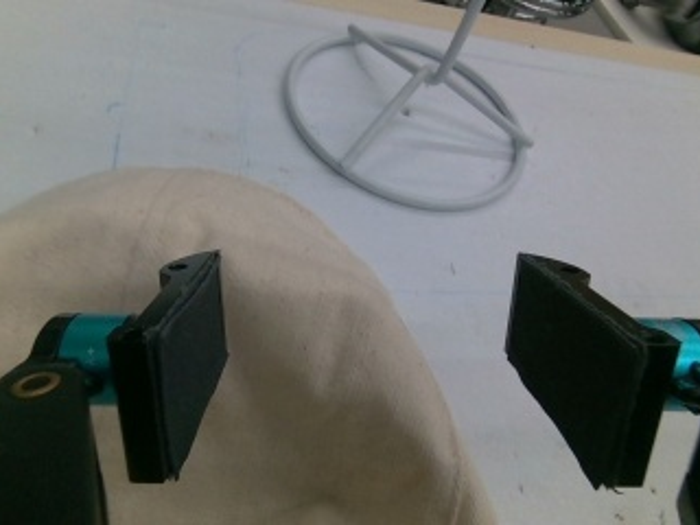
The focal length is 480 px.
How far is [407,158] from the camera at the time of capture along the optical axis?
246mm

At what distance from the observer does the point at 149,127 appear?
0.210 metres

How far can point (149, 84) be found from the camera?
0.225 m

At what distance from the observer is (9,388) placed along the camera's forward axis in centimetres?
5.9

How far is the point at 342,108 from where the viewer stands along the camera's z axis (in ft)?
0.834

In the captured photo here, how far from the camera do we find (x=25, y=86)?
20.3cm

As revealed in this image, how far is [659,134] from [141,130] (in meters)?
0.325

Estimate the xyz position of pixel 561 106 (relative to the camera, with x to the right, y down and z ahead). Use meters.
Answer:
(0.136, -0.101, 0.315)

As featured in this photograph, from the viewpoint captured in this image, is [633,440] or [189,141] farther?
[189,141]

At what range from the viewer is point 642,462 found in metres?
0.074

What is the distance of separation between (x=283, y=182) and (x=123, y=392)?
0.515ft

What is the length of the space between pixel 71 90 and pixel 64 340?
18.5 centimetres

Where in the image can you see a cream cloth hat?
[296,329]

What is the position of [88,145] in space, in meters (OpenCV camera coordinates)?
(-0.112, -0.050, 0.195)

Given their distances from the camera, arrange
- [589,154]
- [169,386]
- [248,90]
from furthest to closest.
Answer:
[589,154] → [248,90] → [169,386]

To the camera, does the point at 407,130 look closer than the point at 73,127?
No

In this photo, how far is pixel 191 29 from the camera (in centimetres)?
25.7

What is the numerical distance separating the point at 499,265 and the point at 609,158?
13.2 centimetres
